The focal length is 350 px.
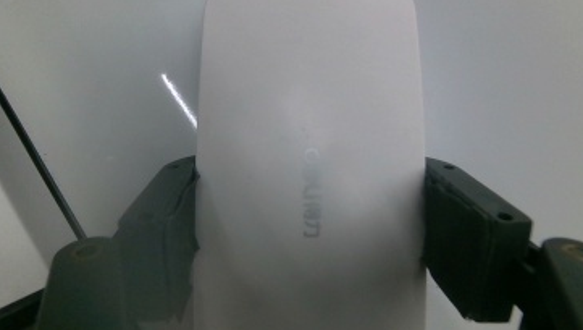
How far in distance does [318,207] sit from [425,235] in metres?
0.029

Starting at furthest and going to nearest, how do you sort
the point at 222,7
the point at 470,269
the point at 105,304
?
1. the point at 222,7
2. the point at 470,269
3. the point at 105,304

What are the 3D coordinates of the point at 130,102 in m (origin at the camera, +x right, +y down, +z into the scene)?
(-0.056, -0.022, 0.119)

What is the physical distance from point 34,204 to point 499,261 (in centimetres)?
15.5

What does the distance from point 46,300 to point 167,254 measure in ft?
0.072

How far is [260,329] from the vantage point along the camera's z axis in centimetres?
8.9

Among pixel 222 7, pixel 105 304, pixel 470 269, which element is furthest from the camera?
pixel 222 7

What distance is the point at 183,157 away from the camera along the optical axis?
0.376 feet

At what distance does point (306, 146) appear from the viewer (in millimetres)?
91

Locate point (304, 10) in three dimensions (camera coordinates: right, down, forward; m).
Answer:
(0.003, -0.043, 0.097)

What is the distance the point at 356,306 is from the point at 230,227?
3.7 centimetres

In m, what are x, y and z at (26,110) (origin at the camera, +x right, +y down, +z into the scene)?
(-0.092, -0.019, 0.116)

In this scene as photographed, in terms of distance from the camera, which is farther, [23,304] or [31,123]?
[31,123]

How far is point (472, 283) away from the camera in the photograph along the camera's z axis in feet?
0.247

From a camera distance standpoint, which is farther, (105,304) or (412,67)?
(412,67)

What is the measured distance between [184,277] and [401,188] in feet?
0.190

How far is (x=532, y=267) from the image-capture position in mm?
70

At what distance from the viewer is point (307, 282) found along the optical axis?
8.9 centimetres

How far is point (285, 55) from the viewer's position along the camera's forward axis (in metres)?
0.094

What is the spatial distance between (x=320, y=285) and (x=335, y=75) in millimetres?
55

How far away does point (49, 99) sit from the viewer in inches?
4.56

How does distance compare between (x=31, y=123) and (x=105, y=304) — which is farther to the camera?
(x=31, y=123)

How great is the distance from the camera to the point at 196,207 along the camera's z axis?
3.54 inches
